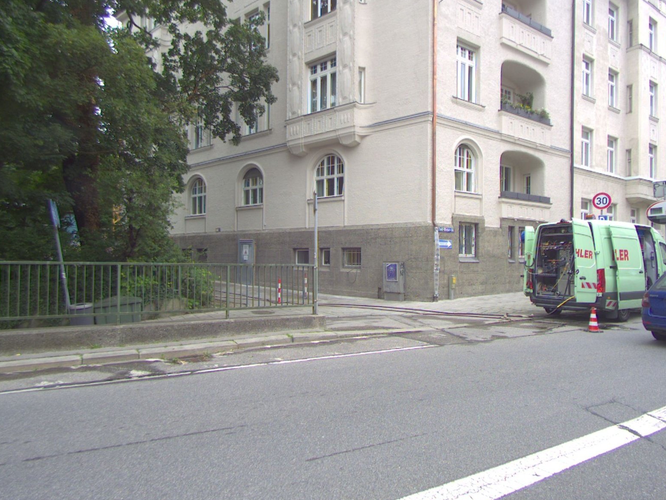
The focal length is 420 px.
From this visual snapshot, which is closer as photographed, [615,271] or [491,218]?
[615,271]

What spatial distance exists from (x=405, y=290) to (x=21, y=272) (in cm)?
1234

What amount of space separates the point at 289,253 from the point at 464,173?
8323 mm

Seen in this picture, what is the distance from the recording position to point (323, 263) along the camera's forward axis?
734 inches

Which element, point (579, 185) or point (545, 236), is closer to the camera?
point (545, 236)

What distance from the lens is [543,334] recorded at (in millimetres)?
8417

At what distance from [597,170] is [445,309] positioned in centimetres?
1639

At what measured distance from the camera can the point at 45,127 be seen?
386 inches

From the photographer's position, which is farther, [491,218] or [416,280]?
[491,218]

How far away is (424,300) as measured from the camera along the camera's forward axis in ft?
49.3

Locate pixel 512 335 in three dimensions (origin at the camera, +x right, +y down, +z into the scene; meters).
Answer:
(3.47, 1.59, 8.34)

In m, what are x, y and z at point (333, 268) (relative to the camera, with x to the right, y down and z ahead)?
(0.03, 0.77, 18.10)

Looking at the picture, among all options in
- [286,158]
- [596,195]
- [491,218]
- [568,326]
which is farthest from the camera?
[286,158]

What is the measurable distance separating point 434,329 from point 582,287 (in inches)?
172

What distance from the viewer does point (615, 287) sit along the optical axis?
10985 mm

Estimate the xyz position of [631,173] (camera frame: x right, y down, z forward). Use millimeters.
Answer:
(16885, -4158, 24618)

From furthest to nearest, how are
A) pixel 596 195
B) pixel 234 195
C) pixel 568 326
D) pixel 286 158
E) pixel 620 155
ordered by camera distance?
pixel 620 155 → pixel 234 195 → pixel 286 158 → pixel 596 195 → pixel 568 326

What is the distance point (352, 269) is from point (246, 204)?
728 cm

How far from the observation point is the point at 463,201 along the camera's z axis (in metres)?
17.0

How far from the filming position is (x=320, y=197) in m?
18.6

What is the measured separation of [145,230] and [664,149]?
102 ft

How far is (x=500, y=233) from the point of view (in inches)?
715

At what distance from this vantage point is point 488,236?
58.0ft
